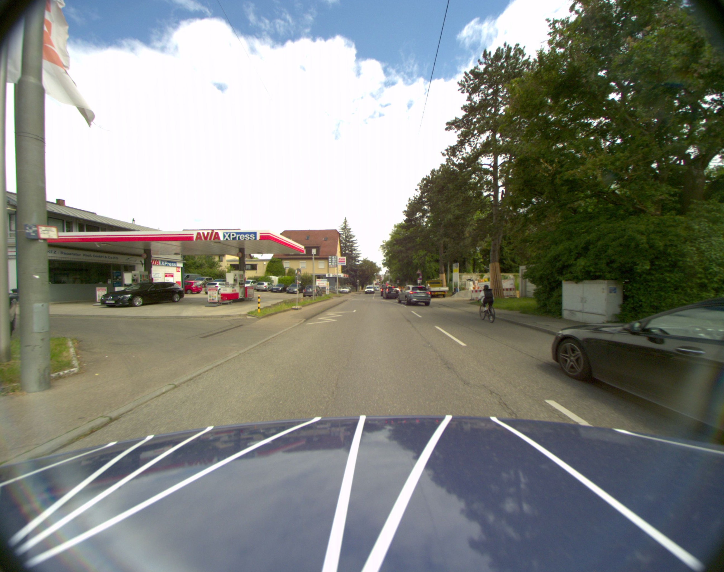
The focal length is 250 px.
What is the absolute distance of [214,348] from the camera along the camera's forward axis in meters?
7.05

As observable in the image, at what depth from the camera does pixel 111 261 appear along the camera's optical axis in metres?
19.9

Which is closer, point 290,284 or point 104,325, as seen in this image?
point 104,325

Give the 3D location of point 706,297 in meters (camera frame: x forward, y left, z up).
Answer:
(6.49, -8.74, -0.21)

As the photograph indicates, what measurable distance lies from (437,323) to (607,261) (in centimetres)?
577

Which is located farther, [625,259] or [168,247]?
[168,247]

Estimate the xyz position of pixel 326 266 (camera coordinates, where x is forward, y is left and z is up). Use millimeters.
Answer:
(51447, 7378, 4525)

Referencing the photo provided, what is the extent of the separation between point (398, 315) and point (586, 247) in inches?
318

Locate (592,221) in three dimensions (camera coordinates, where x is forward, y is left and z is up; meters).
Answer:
(10.95, -9.87, 2.88)

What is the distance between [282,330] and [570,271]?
11.6m

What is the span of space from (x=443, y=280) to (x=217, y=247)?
98.8ft

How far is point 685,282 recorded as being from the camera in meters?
6.87

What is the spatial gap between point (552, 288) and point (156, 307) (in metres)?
21.7

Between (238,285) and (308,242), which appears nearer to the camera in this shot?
(238,285)

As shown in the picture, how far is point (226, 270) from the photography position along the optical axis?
1838 inches

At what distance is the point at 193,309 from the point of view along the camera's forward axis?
1466 centimetres

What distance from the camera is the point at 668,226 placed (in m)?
7.28

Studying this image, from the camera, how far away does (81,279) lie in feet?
71.9

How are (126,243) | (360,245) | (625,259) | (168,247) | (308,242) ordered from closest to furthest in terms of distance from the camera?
(625,259), (126,243), (168,247), (308,242), (360,245)

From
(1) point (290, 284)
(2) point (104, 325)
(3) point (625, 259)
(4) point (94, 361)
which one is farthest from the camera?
(1) point (290, 284)

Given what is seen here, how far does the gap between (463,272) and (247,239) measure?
48897mm

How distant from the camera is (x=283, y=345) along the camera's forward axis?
7643mm

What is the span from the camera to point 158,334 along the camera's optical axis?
339 inches
